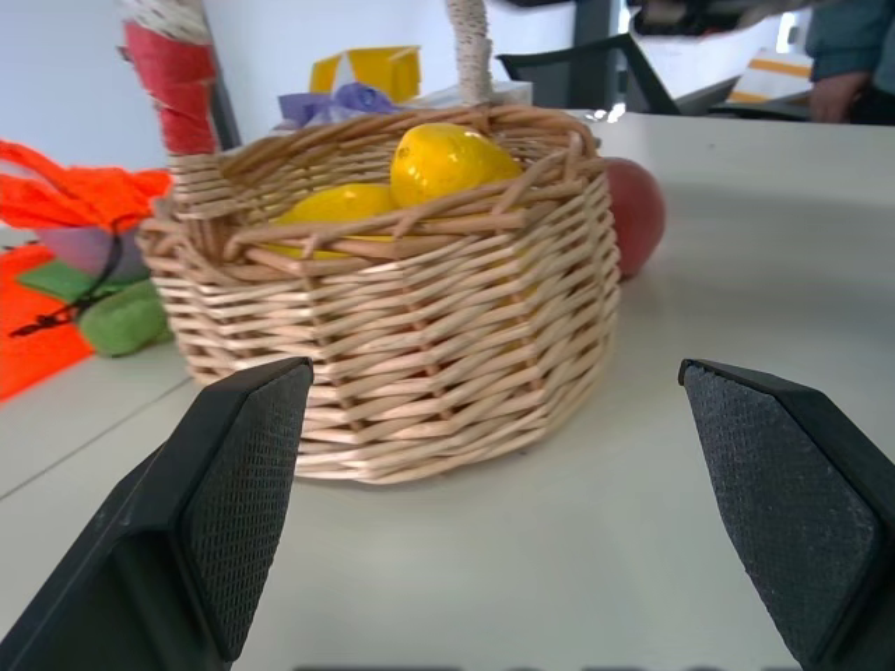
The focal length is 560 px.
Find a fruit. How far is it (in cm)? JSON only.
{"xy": [442, 160], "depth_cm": 24.3}
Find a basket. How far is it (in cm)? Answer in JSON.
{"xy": [455, 336], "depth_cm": 18.6}
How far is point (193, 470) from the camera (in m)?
0.064
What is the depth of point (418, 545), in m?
0.190
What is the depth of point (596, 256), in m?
0.216
